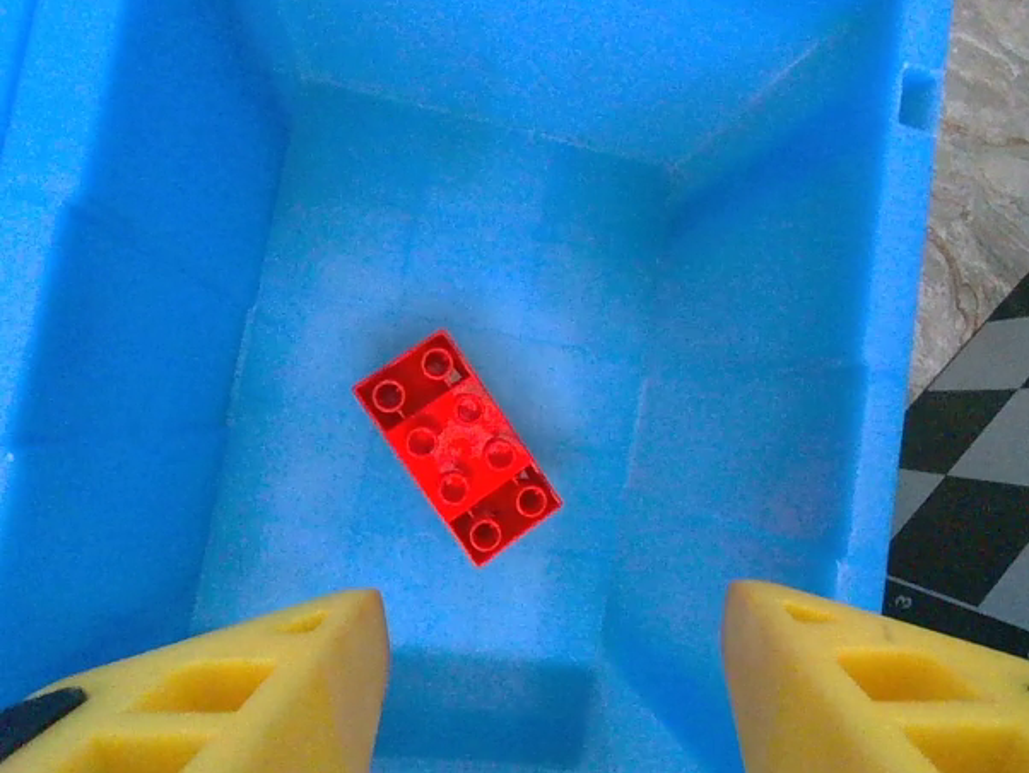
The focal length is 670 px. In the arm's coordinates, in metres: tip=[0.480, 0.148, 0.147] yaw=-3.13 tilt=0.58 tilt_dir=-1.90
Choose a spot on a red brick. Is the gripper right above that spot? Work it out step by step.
Red brick: at (460, 447)
Spot straight below the gripper: (479, 525)
Error right in the picture ~ -0.006 m
Error up in the picture ~ 0.023 m
Picture right, in the arm's axes = (cos(yaw), sin(yaw)) = (cos(-3.13), sin(-3.13)) = (-1.000, -0.012)
Picture up, in the arm's axes = (-sin(yaw), cos(yaw)) = (0.012, -1.000)
Move = error right * picture right + error up * picture up = -0.006 * (-1.000, -0.012) + 0.023 * (0.012, -1.000) = (0.006, -0.023) m
New position = tip + move = (0.480, 0.148) + (0.006, -0.023) = (0.486, 0.125) m
Length of the move = sqrt(0.006**2 + (-0.023)**2) = 0.024 m
Lined up (within 0.02 m)? 0.024 >= 0.02, so no
